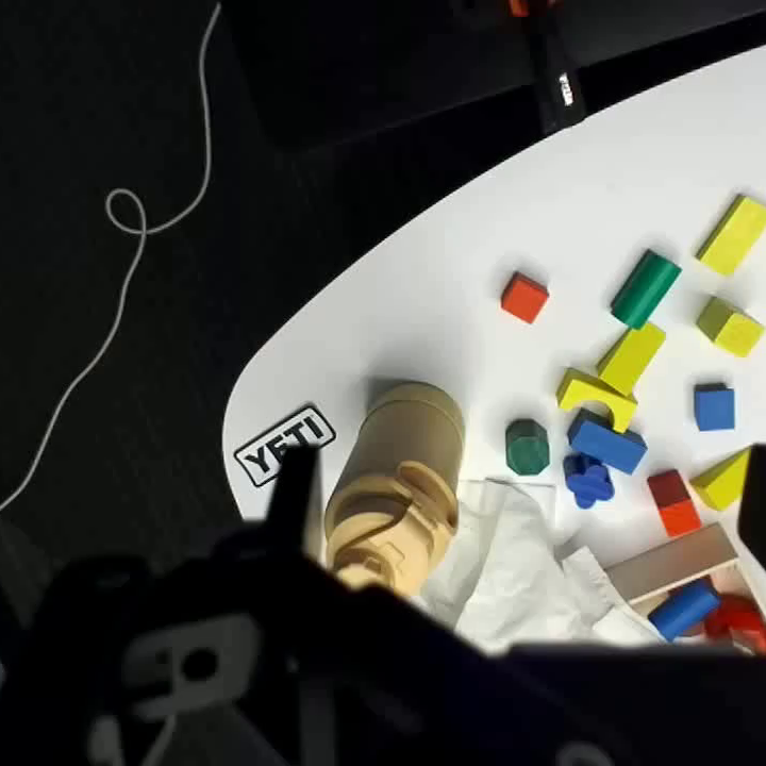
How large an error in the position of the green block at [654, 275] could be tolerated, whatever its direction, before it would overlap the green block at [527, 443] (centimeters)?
12 cm
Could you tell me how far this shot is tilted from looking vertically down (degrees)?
22 deg
